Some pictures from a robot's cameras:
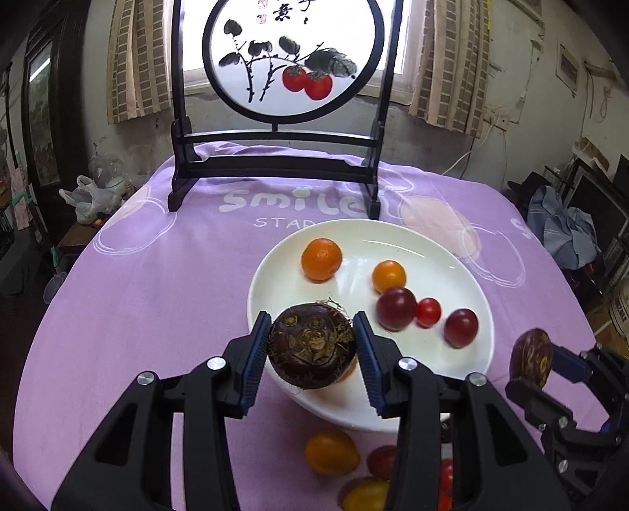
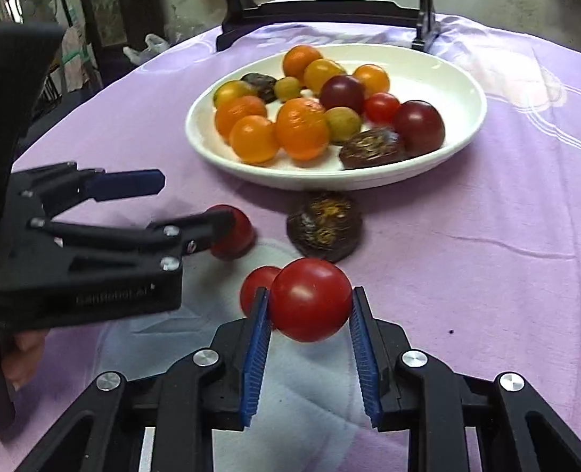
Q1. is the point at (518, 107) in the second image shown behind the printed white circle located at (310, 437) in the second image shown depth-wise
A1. yes

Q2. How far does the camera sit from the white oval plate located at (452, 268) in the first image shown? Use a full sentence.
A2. Relative to the camera, the white oval plate located at (452, 268) in the first image shown sits at a depth of 267 millimetres.

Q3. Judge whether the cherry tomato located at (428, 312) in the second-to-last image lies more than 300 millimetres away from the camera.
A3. no

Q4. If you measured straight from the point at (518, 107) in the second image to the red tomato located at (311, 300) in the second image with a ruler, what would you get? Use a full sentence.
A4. A string stretched from the point at (518, 107) in the second image to the red tomato located at (311, 300) in the second image would measure 298 millimetres.

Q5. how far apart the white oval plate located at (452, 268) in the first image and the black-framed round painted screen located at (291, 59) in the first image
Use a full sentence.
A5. The black-framed round painted screen located at (291, 59) in the first image lies at a distance from the white oval plate located at (452, 268) in the first image of about 364 millimetres.

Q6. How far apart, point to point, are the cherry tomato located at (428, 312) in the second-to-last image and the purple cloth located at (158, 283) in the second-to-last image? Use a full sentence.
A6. The distance of the cherry tomato located at (428, 312) in the second-to-last image from the purple cloth located at (158, 283) in the second-to-last image is about 297 millimetres.

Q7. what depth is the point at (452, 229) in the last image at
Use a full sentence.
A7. The point at (452, 229) in the last image is at a depth of 183 millimetres.

